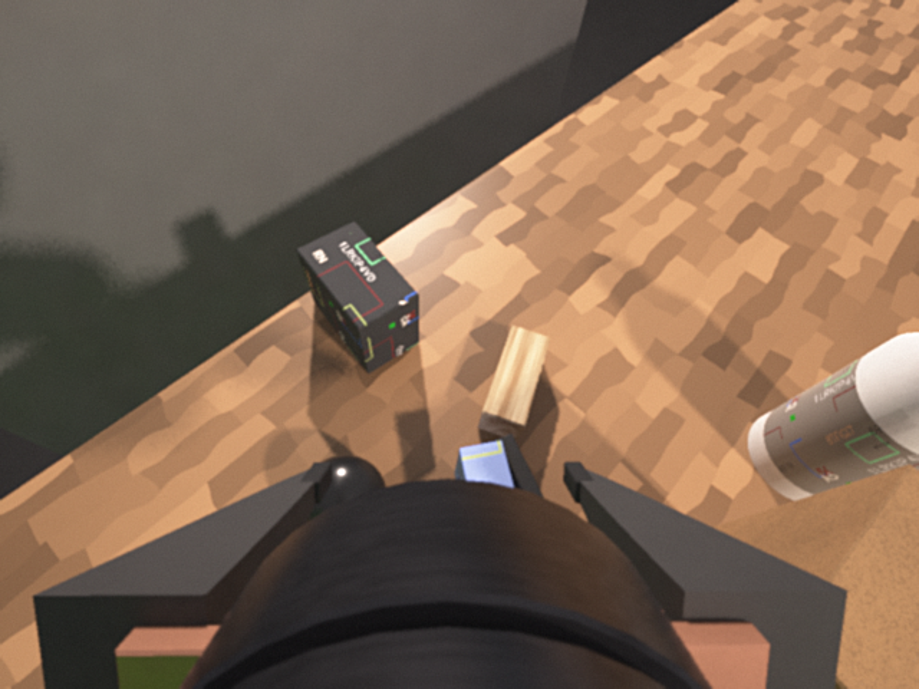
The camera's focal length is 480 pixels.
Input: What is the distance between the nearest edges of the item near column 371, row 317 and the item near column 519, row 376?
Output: About 2.1 inches.
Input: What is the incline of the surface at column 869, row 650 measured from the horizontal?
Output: About 0 deg.
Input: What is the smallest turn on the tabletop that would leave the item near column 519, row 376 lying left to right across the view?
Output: About 71 deg.
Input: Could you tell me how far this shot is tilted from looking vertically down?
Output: About 30 deg.
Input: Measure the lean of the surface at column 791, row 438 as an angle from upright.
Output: About 0 deg.
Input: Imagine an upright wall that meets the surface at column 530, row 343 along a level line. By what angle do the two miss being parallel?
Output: About 90 deg.
